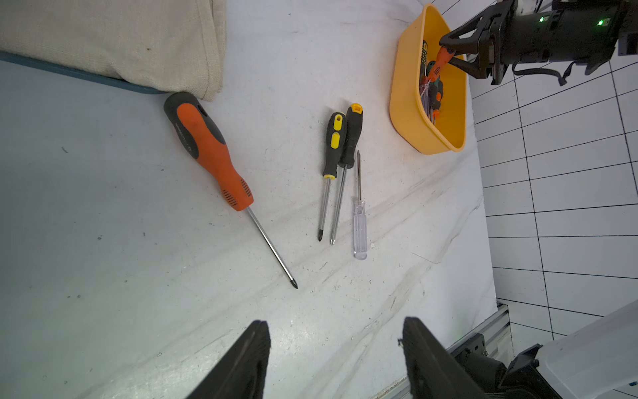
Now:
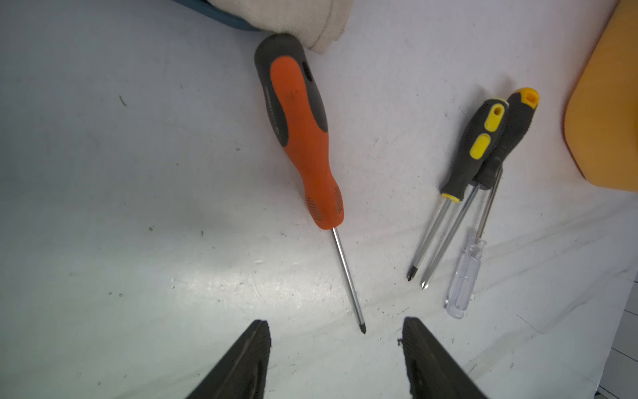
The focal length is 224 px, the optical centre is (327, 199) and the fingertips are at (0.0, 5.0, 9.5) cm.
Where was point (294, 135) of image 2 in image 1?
[202, 149]
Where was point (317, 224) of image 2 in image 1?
[234, 208]
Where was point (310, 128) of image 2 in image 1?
[212, 142]
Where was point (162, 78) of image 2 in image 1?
[95, 131]
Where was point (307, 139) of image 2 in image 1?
[211, 150]
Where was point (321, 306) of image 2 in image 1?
[256, 273]
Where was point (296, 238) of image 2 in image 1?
[222, 225]
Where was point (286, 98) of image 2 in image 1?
[191, 126]
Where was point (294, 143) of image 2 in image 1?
[203, 154]
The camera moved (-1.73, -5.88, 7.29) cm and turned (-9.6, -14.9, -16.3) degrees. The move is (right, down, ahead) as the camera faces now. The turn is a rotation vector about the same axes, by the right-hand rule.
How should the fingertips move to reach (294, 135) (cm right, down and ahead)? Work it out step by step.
Match in image 1: (202, 149)
Lens distortion: small
Corrected for the turn = (202, 149) rotated by (9.6, 14.9, 16.3) degrees = (287, 90)
Shift in y = 90 - 135 = -45 px
Pixels from centre = 90 - 199 = -109 px
Depth = (focal length * move down - pixels from centre * move ahead) / shift = (224 * (-5.88) - (-109) * 7.29) / (-45) = (-1317.12 - (-794.61)) / (-45) = -522.51 / (-45) = 11.6 cm
Right of the camera ≈ -1.8 cm
Down from the camera ≈ -3.2 cm
Offset = (right, down, depth) - fingertips = (-1.8, -3.2, 11.6) - (0.0, 5.0, 9.5) = (-1.8, -8.2, 2.1) cm
Between the fingers? no
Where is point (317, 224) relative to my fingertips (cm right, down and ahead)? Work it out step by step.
Match in image 1: (234, 208)
Lens distortion: small
Corrected for the turn = (234, 208) rotated by (9.6, 14.9, 16.3) degrees = (302, 154)
Shift in y = 154 - 224 = -70 px
Pixels from centre = 154 - 199 = -45 px
Depth = (focal length * move down - pixels from centre * move ahead) / shift = (224 * (-5.88) - (-45) * 7.29) / (-70) = (-1317.12 - (-328.05)) / (-70) = -989.07 / (-70) = 14.1 cm
Right of the camera = (x - centre x) * depth / focal length = (317 - 327) * 14.1 / 224 = -0.6 cm
Down from the camera = (y - centre y) * depth / focal length = (224 - 199) * 14.1 / 224 = 1.6 cm
Offset = (right, down, depth) - fingertips = (-0.6, 1.6, 14.1) - (0.0, 5.0, 9.5) = (-0.6, -3.4, 4.6) cm
Between the fingers? no
